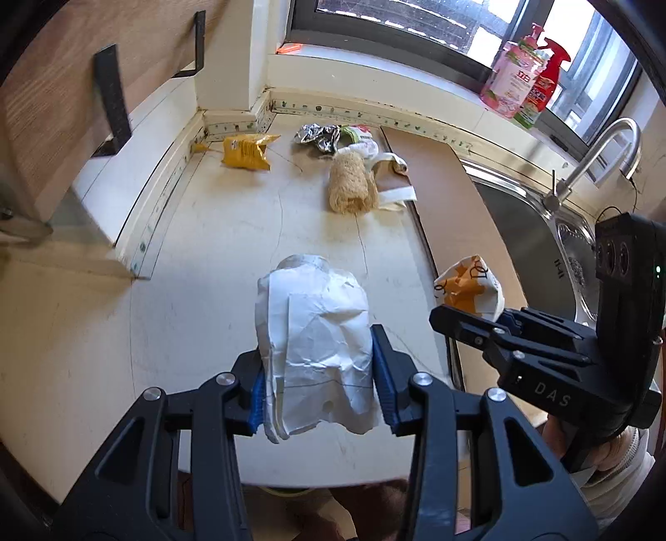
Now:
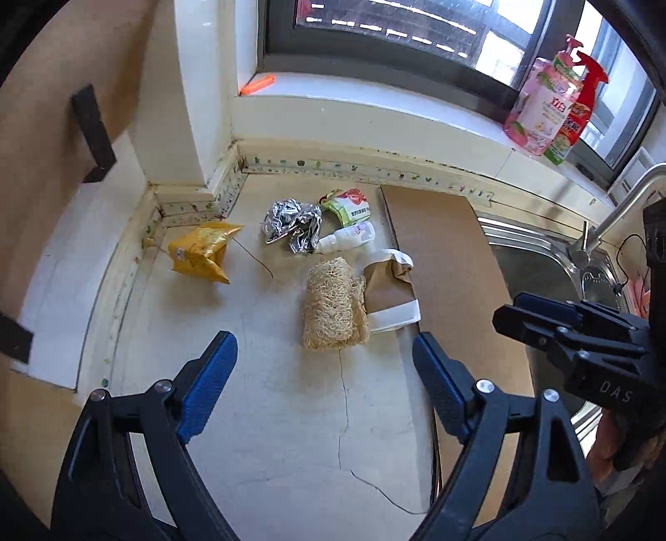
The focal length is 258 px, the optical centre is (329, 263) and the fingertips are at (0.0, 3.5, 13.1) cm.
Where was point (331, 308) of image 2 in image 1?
[352, 175]
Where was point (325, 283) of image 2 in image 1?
[346, 162]
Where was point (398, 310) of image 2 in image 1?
[399, 191]
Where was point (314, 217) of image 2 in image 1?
[336, 128]
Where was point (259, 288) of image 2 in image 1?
[291, 177]
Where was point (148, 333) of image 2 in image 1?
[192, 208]
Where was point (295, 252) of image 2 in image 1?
[320, 154]
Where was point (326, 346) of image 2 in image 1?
[348, 205]
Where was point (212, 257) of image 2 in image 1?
[260, 147]
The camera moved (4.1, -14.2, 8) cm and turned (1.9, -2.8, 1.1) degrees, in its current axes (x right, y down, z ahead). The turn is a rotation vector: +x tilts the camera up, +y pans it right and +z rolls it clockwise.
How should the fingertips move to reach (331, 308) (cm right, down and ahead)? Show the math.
Match in image 1: (352, 175)
Lens distortion: small
Without the rotation = (352, 175) rotated by (-1.9, 2.8, -1.1) degrees = (363, 183)
Parallax in y = 183 - 308 = -125 px
Pixels from centre = 183 - 263 = -80 px
Depth = (focal length · move down - pixels from centre · move ahead) / parallax = (258 · (-14.2) - (-80) · 8) / (-125) = (-3663.6 - (-640)) / (-125) = -3023.6 / (-125) = 24.2 cm
Right of the camera = (x - centre x) · depth / focal length = (331 - 329) · 24.2 / 258 = 0.2 cm
Down from the camera = (y - centre y) · depth / focal length = (308 - 263) · 24.2 / 258 = 4.2 cm
Offset = (right, down, depth) - fingertips = (0.2, 4.2, 24.2) - (0.0, 3.5, 13.1) = (0.2, 0.7, 11.1) cm
Would closing now pinch that exact spot? no
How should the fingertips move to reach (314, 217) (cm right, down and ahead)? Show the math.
Match in image 1: (336, 128)
Lens distortion: too large to triangulate
Depth ≈ 29.5 cm
Right of the camera = (x - centre x) · depth / focal length = (314 - 329) · 29.5 / 258 = -1.7 cm
Down from the camera = (y - centre y) · depth / focal length = (217 - 263) · 29.5 / 258 = -5.3 cm
Offset = (right, down, depth) - fingertips = (-1.7, -5.3, 29.5) - (0.0, 3.5, 13.1) = (-1.7, -8.8, 16.4) cm
Would closing now pinch that exact spot? no
